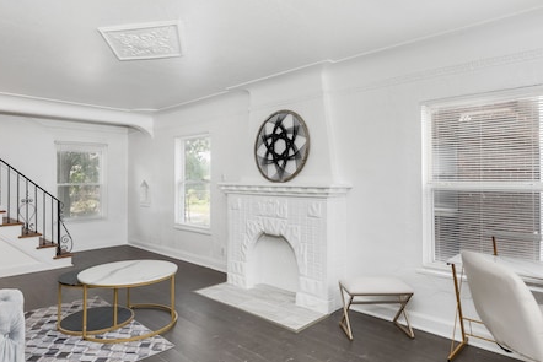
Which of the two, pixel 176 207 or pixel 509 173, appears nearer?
pixel 509 173

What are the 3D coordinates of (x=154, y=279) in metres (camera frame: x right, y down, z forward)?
(-1.06, 0.88, 3.20)

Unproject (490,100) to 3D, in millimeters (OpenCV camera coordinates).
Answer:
(1827, -682, 3047)

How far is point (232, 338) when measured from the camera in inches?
124

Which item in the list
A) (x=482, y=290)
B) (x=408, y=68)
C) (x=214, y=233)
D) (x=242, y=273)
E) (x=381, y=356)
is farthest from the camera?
(x=214, y=233)

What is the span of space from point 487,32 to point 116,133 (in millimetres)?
6516

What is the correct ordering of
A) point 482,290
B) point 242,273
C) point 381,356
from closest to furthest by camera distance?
point 482,290, point 381,356, point 242,273

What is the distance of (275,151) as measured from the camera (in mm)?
4325

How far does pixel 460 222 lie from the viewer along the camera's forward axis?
3.26 m

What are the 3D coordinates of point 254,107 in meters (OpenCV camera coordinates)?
(-0.22, -0.96, 4.59)

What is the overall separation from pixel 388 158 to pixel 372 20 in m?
1.37

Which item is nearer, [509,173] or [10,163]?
[509,173]

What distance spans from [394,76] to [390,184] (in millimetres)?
1048

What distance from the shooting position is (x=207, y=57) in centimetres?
344

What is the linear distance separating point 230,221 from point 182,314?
142 centimetres

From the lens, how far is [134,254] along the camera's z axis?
6381mm

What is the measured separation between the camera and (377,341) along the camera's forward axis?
122 inches

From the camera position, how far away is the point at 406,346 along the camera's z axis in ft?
9.89

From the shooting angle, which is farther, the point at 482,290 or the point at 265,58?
the point at 265,58

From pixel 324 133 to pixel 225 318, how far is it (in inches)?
85.6

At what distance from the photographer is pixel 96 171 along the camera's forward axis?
7001 mm

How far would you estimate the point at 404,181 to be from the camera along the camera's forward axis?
3.46 metres

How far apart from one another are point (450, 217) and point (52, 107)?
18.1 ft
